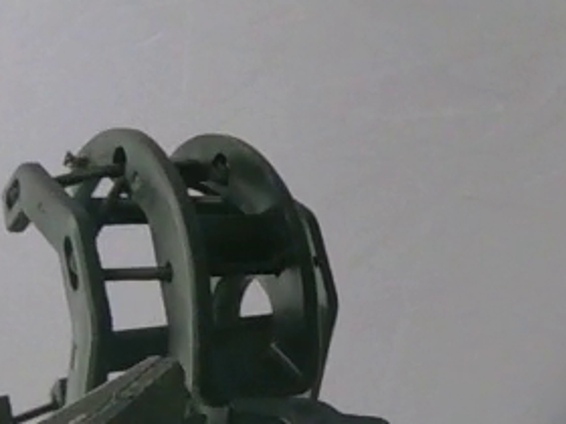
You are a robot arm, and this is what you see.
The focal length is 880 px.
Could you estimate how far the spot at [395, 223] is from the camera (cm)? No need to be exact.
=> The z-distance from the camera to the spot at [395, 223] is 44 cm.
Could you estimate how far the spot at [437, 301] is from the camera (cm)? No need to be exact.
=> The z-distance from the camera to the spot at [437, 301] is 46 cm.
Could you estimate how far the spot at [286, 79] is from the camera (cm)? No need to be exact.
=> The z-distance from the camera to the spot at [286, 79] is 41 cm.
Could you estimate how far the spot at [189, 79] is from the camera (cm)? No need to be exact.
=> The z-distance from the camera to the spot at [189, 79] is 40 cm.
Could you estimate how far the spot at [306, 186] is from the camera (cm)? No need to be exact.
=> The z-distance from the camera to the spot at [306, 186] is 43 cm.
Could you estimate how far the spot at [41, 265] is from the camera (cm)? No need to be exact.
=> The z-distance from the camera to the spot at [41, 265] is 43 cm.
